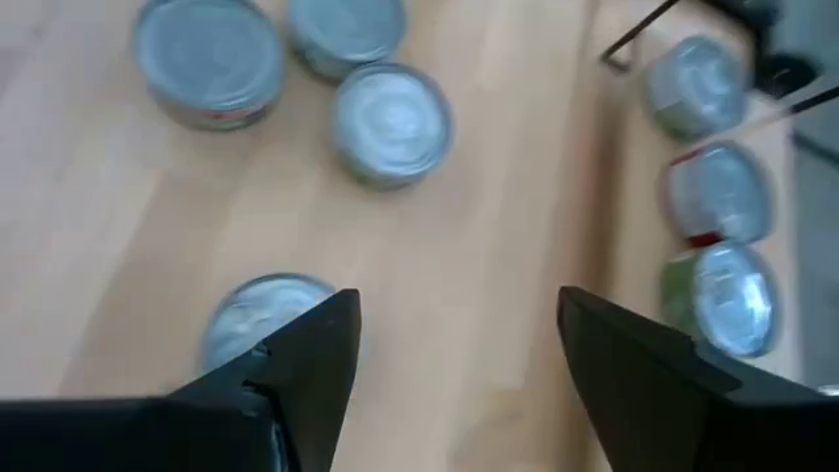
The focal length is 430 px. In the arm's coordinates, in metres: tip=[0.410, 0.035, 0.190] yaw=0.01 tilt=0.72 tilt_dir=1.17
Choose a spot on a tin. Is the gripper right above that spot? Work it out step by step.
Tin: at (207, 47)
Spot straight below the gripper: (340, 339)
Offset right in the image ≈ -0.098 m
Offset up in the image ≈ 0.172 m
Image right, in the arm's axes = (cos(yaw), sin(yaw)) = (cos(0.01), sin(0.01)) = (1.000, 0.010)
Image up, in the arm's axes = (-sin(yaw), cos(yaw)) = (-0.010, 1.000)
Move = offset right * image right + offset up * image up = -0.098 * (1.000, 0.010) + 0.172 * (-0.010, 1.000) = (-0.100, 0.171) m
Target = tip + move = (0.410, 0.035) + (-0.100, 0.171) = (0.310, 0.206) m
Length of the move = sqrt((-0.100)^2 + 0.171^2) = 0.198 m
Lined up (within 0.02 m)? 0.198 >= 0.02, so no
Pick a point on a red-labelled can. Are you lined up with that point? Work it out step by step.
Red-labelled can: at (717, 196)
Spot straight below the gripper: (340, 339)
Offset right in the image ≈ 0.271 m
Offset up in the image ≈ 0.106 m
Image right, in the arm's axes = (cos(yaw), sin(yaw)) = (cos(0.01), sin(0.01)) = (1.000, 0.010)
Image up, in the arm's axes = (-sin(yaw), cos(yaw)) = (-0.010, 1.000)
Move = offset right * image right + offset up * image up = 0.271 * (1.000, 0.010) + 0.106 * (-0.010, 1.000) = (0.270, 0.109) m
Target = tip + move = (0.410, 0.035) + (0.270, 0.109) = (0.680, 0.144) m
Length of the move = sqrt(0.270^2 + 0.109^2) = 0.291 m
Lined up (within 0.02 m)? 0.291 >= 0.02, so no
